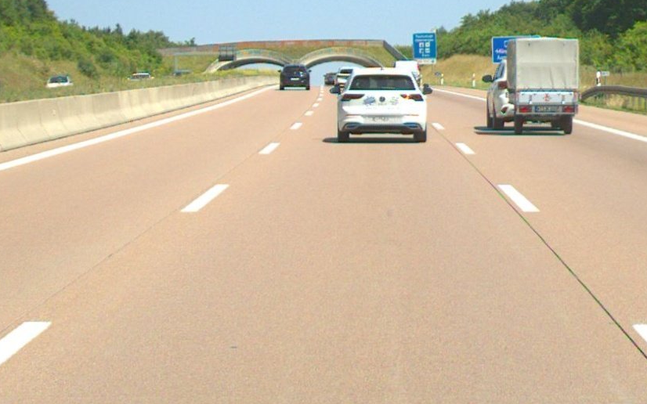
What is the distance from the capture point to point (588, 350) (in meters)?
14.1

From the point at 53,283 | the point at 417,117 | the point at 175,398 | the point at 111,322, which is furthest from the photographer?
the point at 417,117

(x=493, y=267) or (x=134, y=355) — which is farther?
(x=493, y=267)

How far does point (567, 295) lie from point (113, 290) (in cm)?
297

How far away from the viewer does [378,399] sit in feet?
39.8

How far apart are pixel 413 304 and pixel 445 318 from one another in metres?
1.07

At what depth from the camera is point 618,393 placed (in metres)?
12.3

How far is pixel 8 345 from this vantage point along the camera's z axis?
47.3 feet

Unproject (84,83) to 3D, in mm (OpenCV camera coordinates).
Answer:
(-5427, -2676, 61200)

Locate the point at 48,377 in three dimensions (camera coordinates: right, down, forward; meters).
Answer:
(-1.32, 0.84, 13.00)

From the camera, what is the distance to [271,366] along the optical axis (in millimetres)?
13580

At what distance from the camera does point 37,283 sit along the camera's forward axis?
18.4 m

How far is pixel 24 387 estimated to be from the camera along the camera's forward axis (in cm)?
1253

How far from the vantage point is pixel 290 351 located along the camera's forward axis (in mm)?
14090

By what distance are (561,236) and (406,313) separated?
7.14 m

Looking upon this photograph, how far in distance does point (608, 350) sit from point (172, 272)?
5728mm

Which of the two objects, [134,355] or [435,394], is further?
[134,355]

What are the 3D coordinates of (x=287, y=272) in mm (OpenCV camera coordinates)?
(-262, 505, 19368)

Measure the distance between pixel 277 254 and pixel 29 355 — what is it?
7227 millimetres

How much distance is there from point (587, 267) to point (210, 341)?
5.63m

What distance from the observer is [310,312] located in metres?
16.3

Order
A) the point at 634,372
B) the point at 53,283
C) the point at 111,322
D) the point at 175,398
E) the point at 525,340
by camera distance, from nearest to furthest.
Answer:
the point at 175,398 → the point at 634,372 → the point at 525,340 → the point at 111,322 → the point at 53,283

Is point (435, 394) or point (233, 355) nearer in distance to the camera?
point (435, 394)
